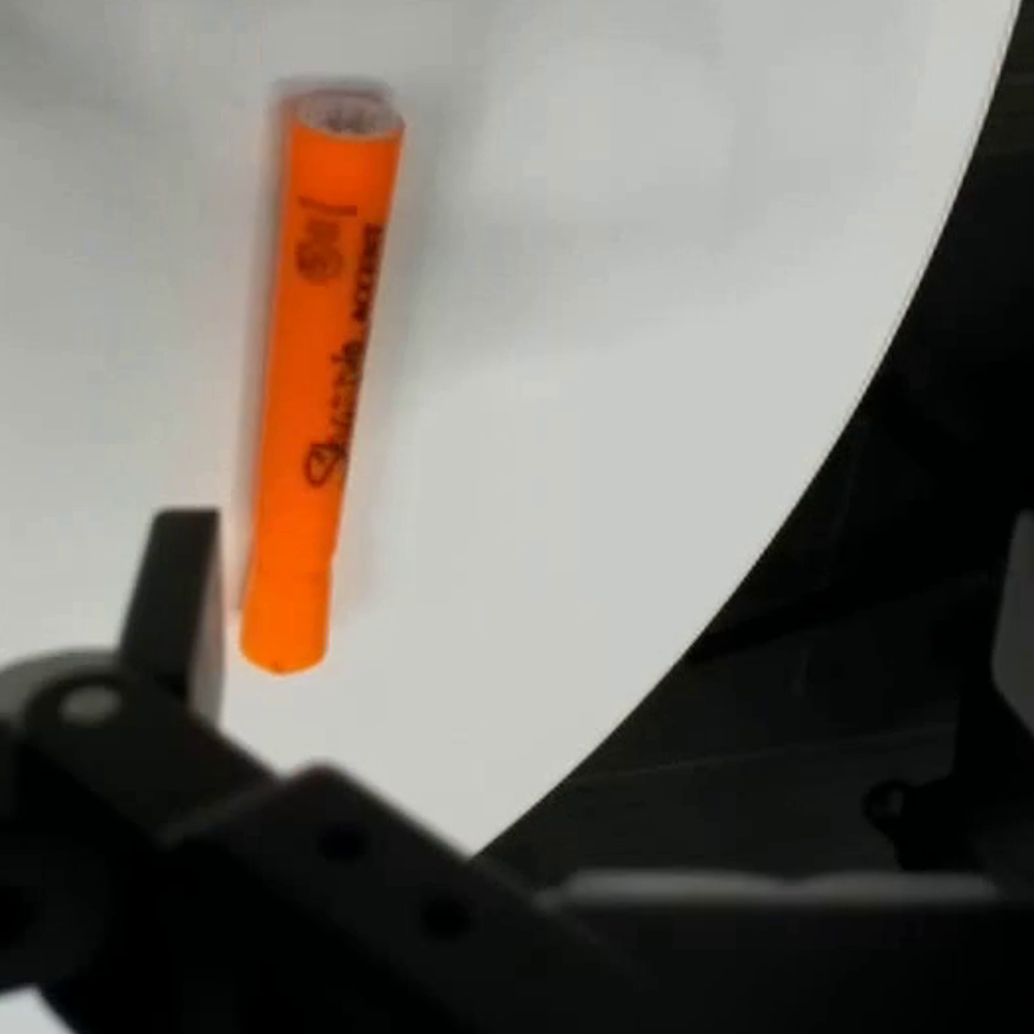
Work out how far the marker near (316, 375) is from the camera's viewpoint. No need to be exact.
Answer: 9 inches
